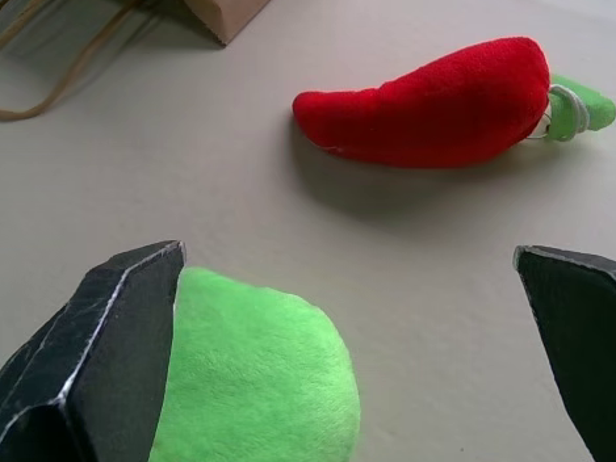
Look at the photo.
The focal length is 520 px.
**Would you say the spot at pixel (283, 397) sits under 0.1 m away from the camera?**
nope

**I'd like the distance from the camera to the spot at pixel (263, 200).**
0.223 m

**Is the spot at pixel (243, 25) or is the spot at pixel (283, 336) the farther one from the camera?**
the spot at pixel (243, 25)

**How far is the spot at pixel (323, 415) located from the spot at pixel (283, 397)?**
0.012 m

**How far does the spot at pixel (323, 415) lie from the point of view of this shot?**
0.145 m

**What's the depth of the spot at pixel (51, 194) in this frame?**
0.240 m

